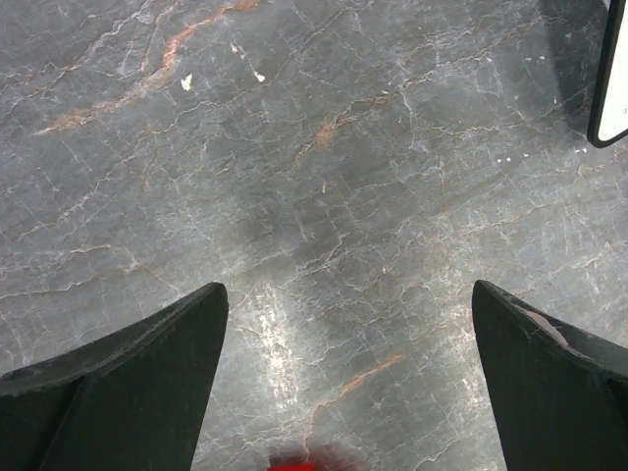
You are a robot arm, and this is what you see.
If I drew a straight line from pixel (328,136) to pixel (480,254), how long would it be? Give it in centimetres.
13.9 cm.
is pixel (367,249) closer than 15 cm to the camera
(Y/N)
N.
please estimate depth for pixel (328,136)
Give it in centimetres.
29.2 cm.
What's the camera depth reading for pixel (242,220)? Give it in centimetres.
29.5 cm.
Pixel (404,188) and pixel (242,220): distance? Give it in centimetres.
11.4 cm.
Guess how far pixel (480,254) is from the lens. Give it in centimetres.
30.1 cm.
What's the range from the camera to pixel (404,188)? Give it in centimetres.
29.6 cm.
